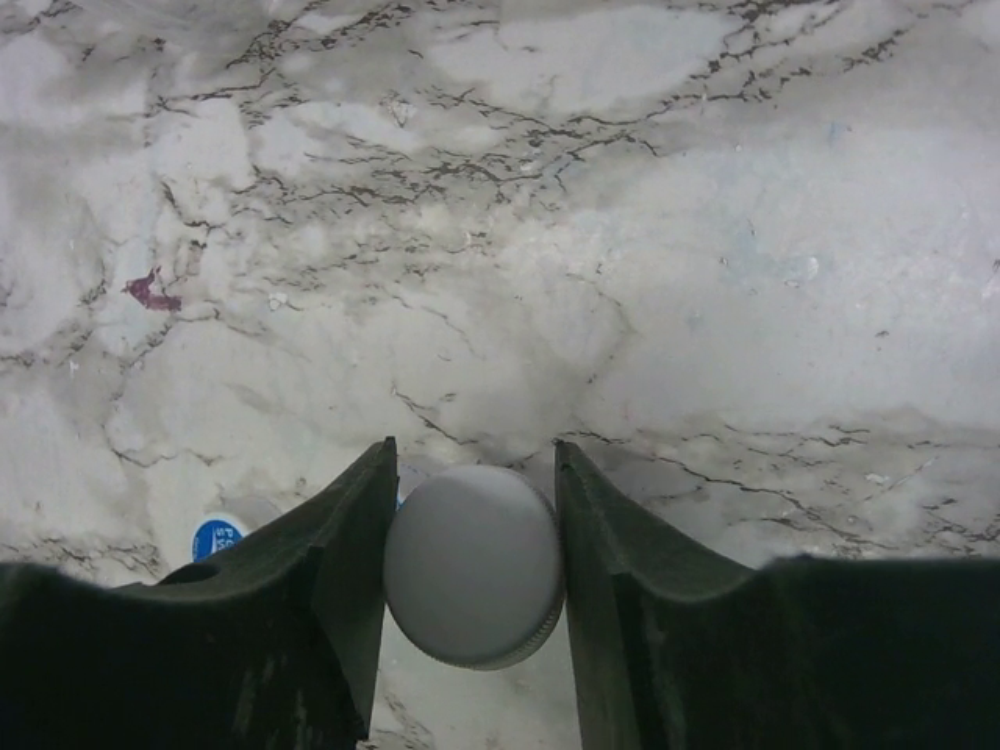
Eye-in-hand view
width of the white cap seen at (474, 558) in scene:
34 millimeters
